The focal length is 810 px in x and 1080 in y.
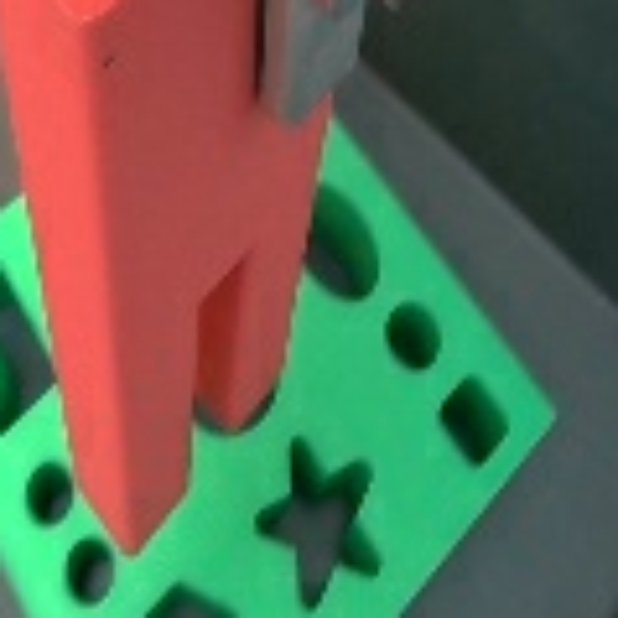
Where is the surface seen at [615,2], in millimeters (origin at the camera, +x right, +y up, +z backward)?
(146, 111, -397)

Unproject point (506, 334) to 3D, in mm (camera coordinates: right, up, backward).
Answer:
(106, -9, -466)

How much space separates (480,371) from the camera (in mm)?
405

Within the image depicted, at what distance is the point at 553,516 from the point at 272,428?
0.155 meters

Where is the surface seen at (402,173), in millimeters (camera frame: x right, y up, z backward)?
(54, 61, -487)

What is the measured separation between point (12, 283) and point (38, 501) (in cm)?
7.9

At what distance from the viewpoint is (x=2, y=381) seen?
38.2 centimetres

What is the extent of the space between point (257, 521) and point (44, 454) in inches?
3.93

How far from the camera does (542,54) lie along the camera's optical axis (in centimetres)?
43.3

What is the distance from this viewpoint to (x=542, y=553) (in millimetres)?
435

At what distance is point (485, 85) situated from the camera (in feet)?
1.518

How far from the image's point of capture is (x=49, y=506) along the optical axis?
0.396 metres

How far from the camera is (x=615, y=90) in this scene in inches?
16.48

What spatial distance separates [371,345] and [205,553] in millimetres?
107

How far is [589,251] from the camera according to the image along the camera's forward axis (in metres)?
0.474

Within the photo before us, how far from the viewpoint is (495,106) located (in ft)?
1.523
